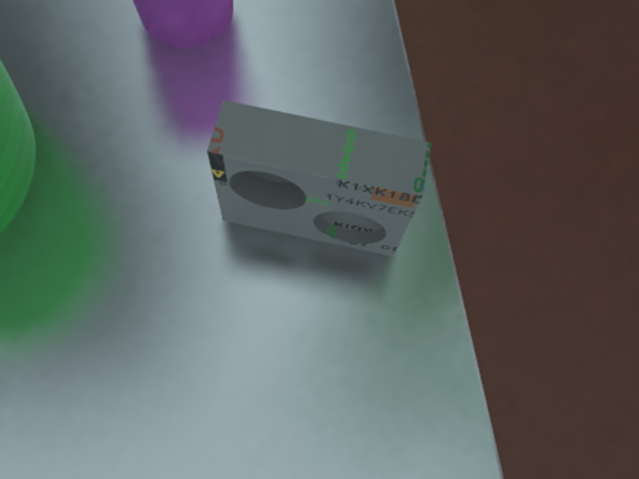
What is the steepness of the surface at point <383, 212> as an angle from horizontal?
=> ~90 deg.
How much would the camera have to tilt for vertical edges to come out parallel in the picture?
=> ~68 deg.
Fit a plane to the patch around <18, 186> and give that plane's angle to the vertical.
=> ~6 deg.
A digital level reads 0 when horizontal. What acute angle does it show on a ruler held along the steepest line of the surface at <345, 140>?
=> ~0 deg.
